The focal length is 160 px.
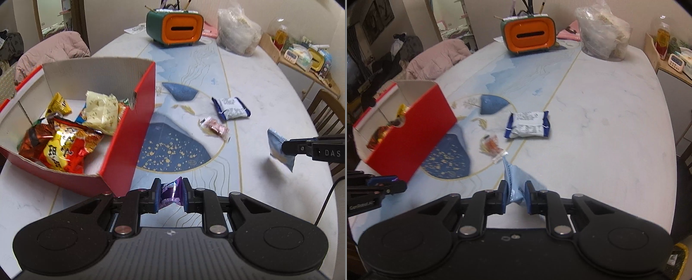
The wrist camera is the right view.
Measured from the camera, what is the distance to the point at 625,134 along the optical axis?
259 mm

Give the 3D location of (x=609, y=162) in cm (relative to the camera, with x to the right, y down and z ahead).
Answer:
(15.4, 2.6, 23.4)

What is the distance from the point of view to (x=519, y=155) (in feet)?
0.898

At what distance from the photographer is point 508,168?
0.503ft

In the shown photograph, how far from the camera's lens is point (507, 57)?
545mm

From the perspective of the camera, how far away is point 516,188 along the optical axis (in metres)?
0.140

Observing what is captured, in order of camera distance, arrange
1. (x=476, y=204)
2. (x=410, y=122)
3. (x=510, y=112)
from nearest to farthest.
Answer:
1. (x=476, y=204)
2. (x=410, y=122)
3. (x=510, y=112)

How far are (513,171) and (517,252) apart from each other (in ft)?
0.346

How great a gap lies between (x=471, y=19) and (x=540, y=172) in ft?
4.445

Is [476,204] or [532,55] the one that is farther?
[532,55]

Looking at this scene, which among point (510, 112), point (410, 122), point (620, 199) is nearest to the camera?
point (620, 199)

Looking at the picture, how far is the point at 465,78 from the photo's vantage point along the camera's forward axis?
488 mm

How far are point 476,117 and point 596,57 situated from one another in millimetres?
470

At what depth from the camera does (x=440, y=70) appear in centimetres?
86.7

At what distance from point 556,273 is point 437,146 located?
1.119 ft

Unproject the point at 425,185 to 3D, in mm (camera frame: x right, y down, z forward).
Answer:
(-173, 73, 266)

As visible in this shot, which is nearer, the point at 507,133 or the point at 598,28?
the point at 507,133

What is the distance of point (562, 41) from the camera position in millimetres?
599

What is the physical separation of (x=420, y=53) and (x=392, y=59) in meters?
1.323

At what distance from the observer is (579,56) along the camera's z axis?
1.565ft

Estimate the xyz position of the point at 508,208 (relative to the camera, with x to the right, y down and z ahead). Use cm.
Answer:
(-1.1, 8.9, 22.1)

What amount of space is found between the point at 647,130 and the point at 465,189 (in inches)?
14.86
